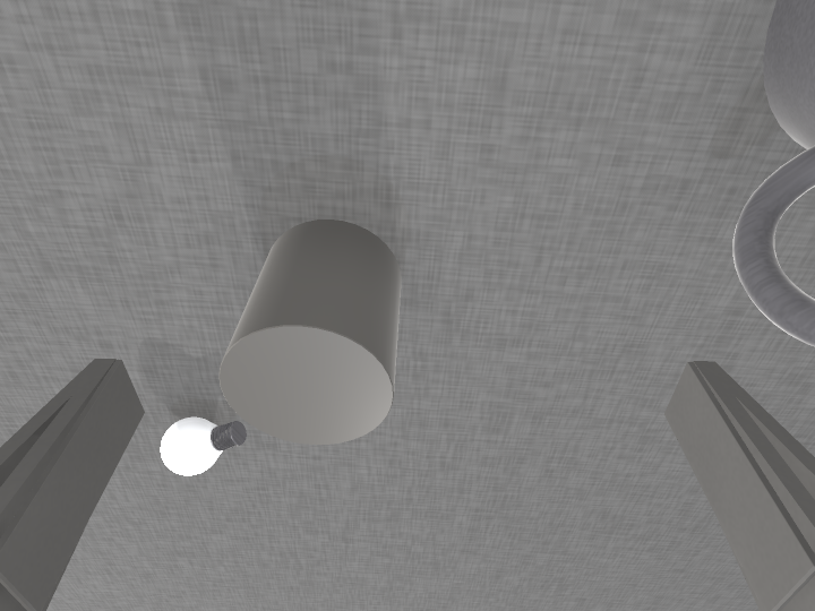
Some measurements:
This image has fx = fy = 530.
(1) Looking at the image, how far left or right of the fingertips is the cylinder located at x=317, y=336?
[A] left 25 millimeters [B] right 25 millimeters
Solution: A
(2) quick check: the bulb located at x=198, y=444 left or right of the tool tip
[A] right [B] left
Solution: B
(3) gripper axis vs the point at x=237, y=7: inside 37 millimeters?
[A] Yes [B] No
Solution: B
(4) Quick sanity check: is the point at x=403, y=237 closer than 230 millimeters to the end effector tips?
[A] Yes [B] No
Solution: A
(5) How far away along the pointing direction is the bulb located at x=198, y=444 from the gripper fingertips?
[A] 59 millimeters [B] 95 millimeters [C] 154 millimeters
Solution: B
